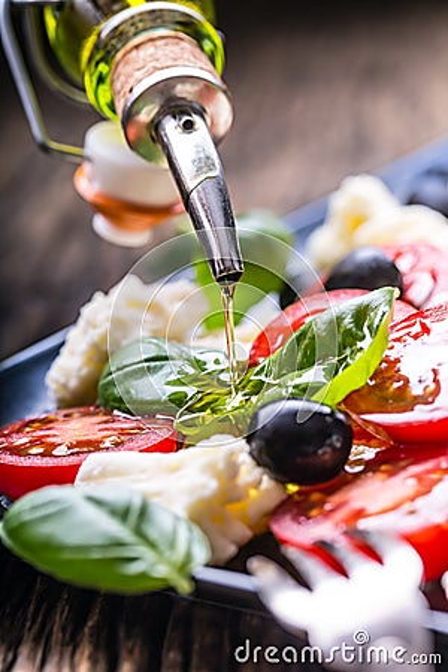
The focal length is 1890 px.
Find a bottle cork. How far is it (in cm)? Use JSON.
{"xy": [154, 63], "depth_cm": 50.5}
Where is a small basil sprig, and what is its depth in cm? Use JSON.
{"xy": [278, 377], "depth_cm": 45.7}
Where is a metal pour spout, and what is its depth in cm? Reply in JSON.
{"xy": [202, 187], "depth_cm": 47.4}
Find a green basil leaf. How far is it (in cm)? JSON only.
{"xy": [333, 348], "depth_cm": 45.5}
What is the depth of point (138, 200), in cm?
58.1
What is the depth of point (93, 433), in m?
0.473
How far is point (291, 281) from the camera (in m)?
0.513
